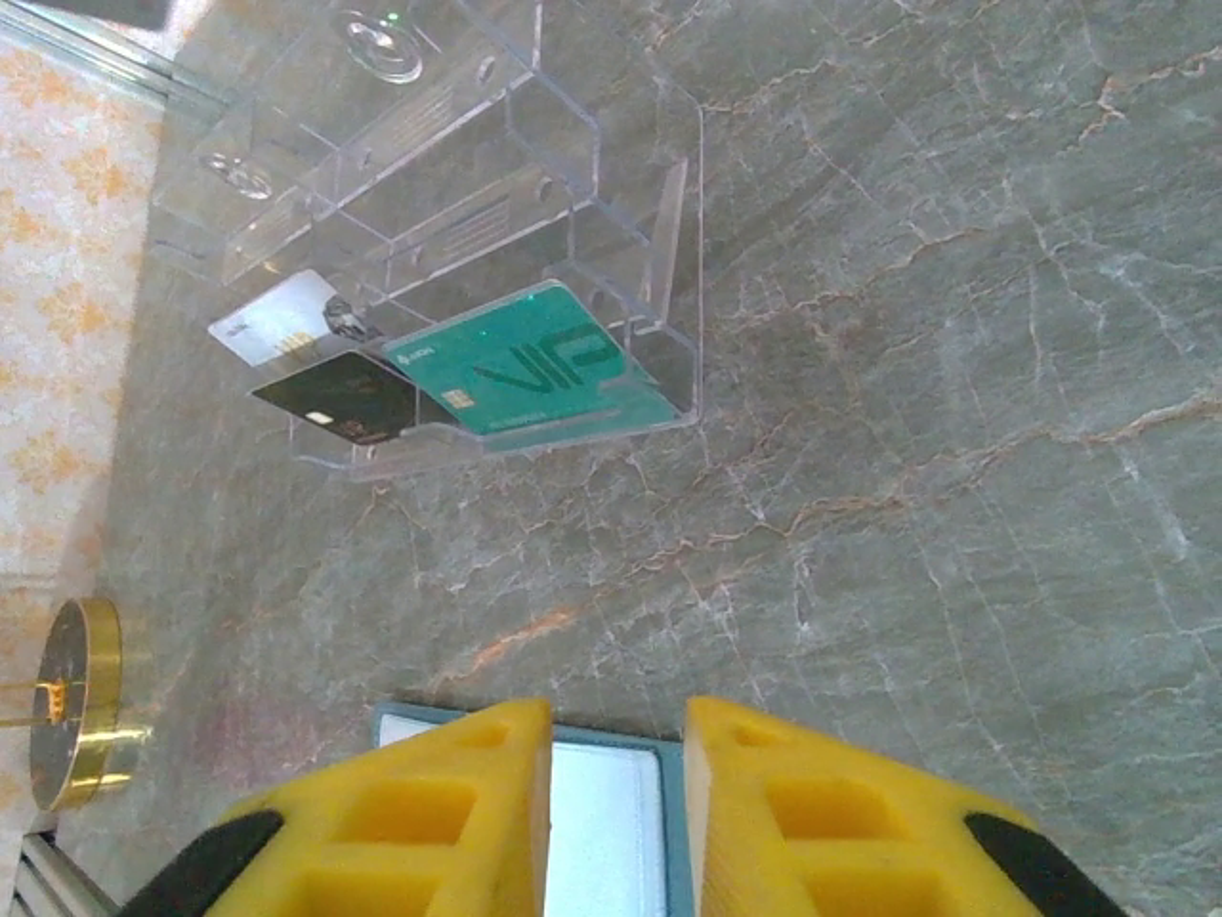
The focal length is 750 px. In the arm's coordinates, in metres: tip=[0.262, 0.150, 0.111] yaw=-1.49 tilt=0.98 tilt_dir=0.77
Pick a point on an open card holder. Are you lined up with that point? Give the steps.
Open card holder: pixel (608, 841)
Where the gripper would land if it went straight down: (928, 691)
Gap right in the picture ≈ -0.090 m
Gap up in the picture ≈ -0.044 m
Picture right, in the arm's axes = (cos(yaw), sin(yaw)) = (cos(-1.49), sin(-1.49)) = (0.081, -0.997)
Picture up, in the arm's axes = (-sin(yaw), cos(yaw)) = (0.997, 0.081)
Move = gap right · picture right + gap up · picture up = -0.090 · (0.081, -0.997) + (-0.044) · (0.997, 0.081) = (-0.051, 0.086) m
New position = tip + move = (0.262, 0.150) + (-0.051, 0.086) = (0.211, 0.236) m
Distance to move = √((-0.051)² + 0.086²) = 0.100 m
Lined up (within 0.02 m)? 0.100 ≥ 0.02, so no
